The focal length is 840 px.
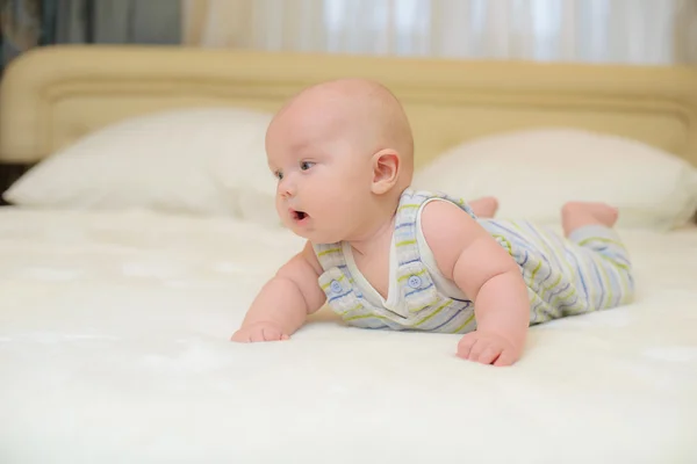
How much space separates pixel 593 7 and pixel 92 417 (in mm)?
2353

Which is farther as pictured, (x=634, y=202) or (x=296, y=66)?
(x=296, y=66)

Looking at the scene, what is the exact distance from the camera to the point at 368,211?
99 cm

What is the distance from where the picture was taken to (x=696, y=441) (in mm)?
681

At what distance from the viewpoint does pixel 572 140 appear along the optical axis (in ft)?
7.05

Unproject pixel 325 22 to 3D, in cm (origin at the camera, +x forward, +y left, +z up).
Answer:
(275, 7, 69)

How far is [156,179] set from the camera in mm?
2158

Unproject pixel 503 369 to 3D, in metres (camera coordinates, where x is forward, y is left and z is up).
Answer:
(0.82, -0.15, -0.13)

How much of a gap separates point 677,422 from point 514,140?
61.8 inches

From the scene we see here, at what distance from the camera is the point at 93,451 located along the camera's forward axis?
67 centimetres

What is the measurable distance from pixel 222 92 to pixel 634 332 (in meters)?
1.92

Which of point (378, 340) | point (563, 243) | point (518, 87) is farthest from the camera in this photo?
point (518, 87)

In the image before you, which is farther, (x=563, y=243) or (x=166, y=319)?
(x=563, y=243)

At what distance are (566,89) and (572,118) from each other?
92 mm

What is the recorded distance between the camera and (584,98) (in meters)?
2.57

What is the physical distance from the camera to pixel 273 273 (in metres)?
1.41

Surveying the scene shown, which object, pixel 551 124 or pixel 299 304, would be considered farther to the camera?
pixel 551 124

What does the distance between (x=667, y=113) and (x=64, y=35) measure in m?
1.99

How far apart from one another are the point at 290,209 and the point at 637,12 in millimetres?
2057

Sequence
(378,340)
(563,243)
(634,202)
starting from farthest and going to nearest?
(634,202), (563,243), (378,340)

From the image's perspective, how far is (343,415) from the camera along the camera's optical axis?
0.70 metres

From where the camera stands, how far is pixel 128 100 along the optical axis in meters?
2.71

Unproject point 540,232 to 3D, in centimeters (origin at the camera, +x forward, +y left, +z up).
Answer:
(122, -28, 0)
